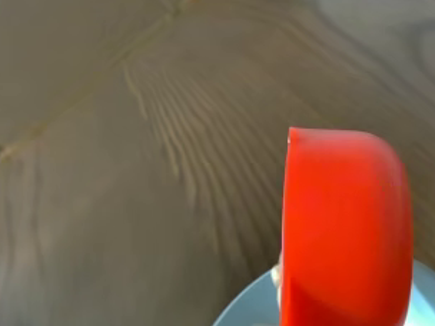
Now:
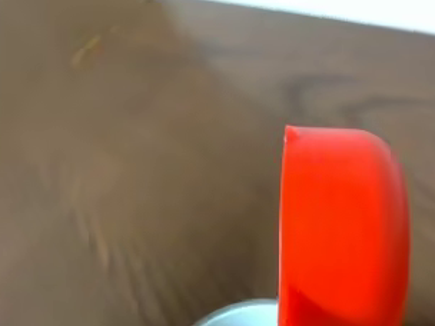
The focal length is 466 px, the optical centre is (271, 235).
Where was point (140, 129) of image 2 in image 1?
[242, 70]
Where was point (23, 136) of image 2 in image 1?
[128, 74]
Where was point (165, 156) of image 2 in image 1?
[264, 98]
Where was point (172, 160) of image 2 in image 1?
[271, 103]
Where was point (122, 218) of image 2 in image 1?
[213, 157]
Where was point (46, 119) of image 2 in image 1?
[151, 58]
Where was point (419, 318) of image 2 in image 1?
out of view
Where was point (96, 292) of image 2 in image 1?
[179, 228]
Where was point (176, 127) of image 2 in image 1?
[279, 70]
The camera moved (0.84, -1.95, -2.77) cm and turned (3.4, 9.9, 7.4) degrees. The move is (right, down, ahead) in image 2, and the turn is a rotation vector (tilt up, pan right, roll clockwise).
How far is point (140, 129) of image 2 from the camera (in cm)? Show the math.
Match in image 1: (242, 70)
Lens distortion: small
With the camera's turn undone = (242, 70) rotated by (-3.4, -9.9, -7.4) degrees = (141, 106)
Disparity in y = 106 − 129 = -23 px
Pixels from centre = 106 − 235 = -129 px
Depth = (focal length × move down − pixels from centre × move ahead) ÷ disparity = (466 × (-1.95) − (-129) × (-2.77)) ÷ (-23) = (-908.7 − 357.33) ÷ (-23) = -1266.03 ÷ (-23) = 55.0 cm
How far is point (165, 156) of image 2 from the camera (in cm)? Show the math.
Match in image 1: (264, 98)
Lens distortion: small
With the camera's turn undone = (264, 98) rotated by (-3.4, -9.9, -7.4) degrees = (167, 132)
Disparity in y = 132 − 156 = -24 px
Pixels from centre = 132 − 235 = -103 px
Depth = (focal length × move down − pixels from centre × move ahead) ÷ disparity = (466 × (-1.95) − (-103) × (-2.77)) ÷ (-24) = (-908.7 − 285.31) ÷ (-24) = -1194.01 ÷ (-24) = 49.8 cm
